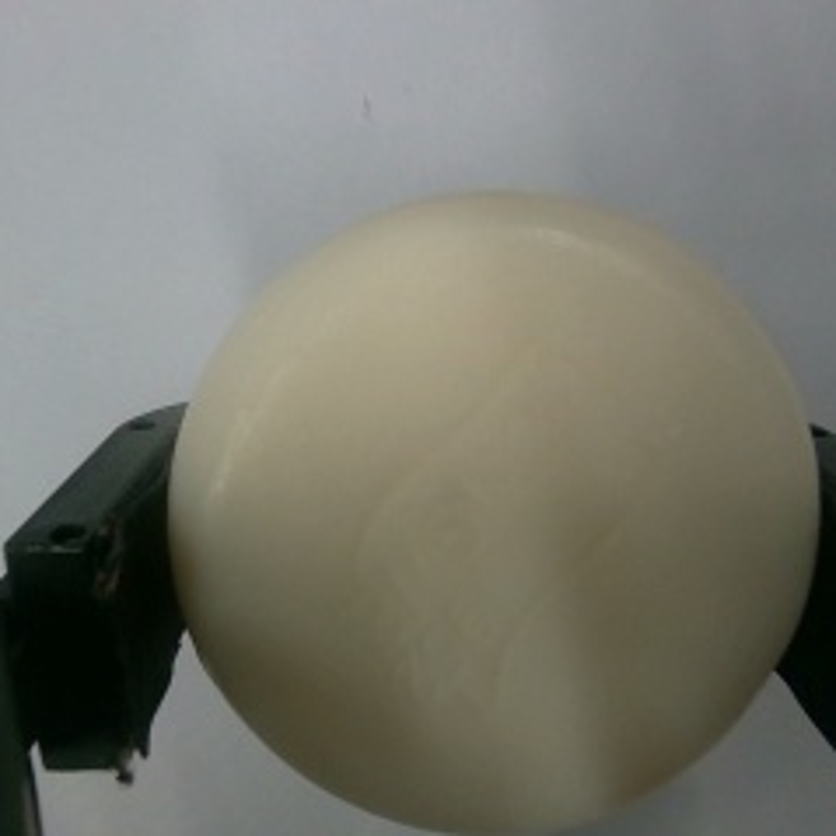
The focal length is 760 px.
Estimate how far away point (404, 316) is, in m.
0.068
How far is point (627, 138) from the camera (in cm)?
12.3
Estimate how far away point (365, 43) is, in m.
0.123
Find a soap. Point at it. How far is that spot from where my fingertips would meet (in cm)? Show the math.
Where the fingertips would meet: pixel (447, 463), depth: about 11.2 cm
Soap: pixel (494, 515), depth: about 6.7 cm
Ahead = object depth - fingertip depth = 6.7 - 11.2 = -4.5 cm
Right of the fingertips: about 0.1 cm
Down from the fingertips: about 0.2 cm
Total distance = sqrt(ahead^2 + right^2 + down^2) = sqrt((-4.5)^2 + 0.1^2 + 0.2^2) = 4.5 cm
